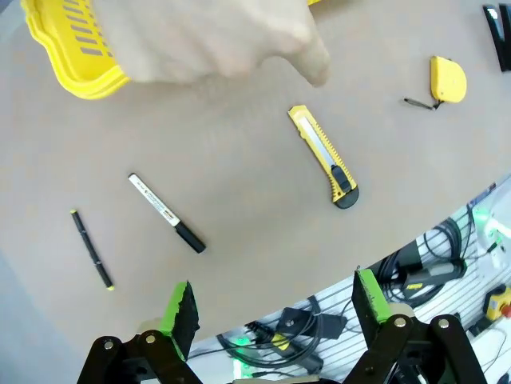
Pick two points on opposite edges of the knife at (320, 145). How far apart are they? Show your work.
Actual size ≈ 14.3 cm
Endpoints: (300, 105), (351, 206)
Size in pixels = sqrt((351 - 300)^2 + (206 - 105)^2) = 113 px
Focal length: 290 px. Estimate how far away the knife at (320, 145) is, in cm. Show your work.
Distance from the camera = focal length * actual size / size in pixels = 290 * 14.3 / 113 = 36.7 cm
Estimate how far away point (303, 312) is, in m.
0.570
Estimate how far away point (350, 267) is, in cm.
39.5
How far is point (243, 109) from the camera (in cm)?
33.9
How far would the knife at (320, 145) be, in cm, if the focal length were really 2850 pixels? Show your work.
Distance from the camera = focal length * actual size / size in pixels = 2850 * 14.3 / 113 = 360.7 cm
